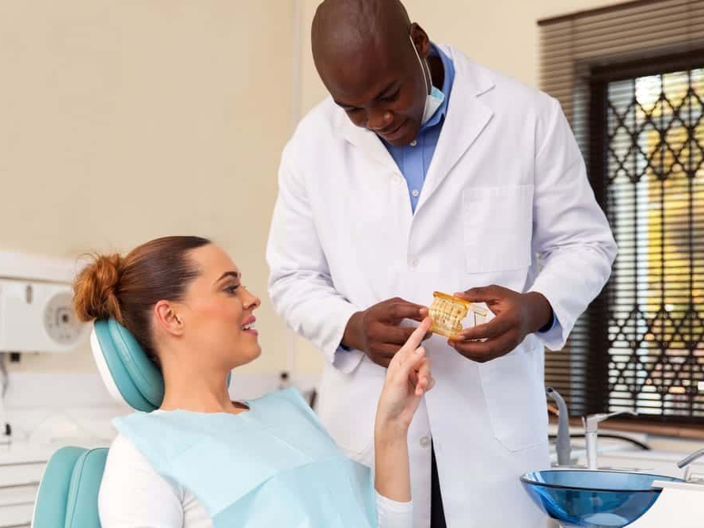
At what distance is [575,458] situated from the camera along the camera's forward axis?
8.68ft

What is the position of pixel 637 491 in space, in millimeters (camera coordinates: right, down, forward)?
(441, 352, 1418)

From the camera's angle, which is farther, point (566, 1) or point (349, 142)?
point (566, 1)

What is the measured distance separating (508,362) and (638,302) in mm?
1652

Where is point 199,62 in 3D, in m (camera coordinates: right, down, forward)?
(-0.62, -0.82, 3.70)

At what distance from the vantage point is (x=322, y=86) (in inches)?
160

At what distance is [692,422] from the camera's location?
300 centimetres

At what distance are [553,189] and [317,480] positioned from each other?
0.69m

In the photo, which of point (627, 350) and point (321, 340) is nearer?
point (321, 340)

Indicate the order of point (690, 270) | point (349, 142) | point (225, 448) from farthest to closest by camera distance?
1. point (690, 270)
2. point (349, 142)
3. point (225, 448)

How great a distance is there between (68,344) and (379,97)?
72.2 inches

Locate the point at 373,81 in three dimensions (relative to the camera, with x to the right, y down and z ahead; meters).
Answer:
(0.04, -0.31, 1.56)

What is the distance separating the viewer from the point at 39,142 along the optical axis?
3.09m

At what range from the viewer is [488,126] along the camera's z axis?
1.72 meters

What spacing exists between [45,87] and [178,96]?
1.99 ft

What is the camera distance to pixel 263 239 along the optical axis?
3.92m

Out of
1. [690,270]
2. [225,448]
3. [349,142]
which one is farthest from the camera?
[690,270]

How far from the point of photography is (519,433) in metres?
1.64

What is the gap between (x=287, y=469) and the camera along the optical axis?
4.84ft

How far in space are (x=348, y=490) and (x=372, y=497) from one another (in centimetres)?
8

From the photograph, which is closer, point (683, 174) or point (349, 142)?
point (349, 142)

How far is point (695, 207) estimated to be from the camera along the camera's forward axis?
10.1ft

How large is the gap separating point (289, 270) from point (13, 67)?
1.69 m
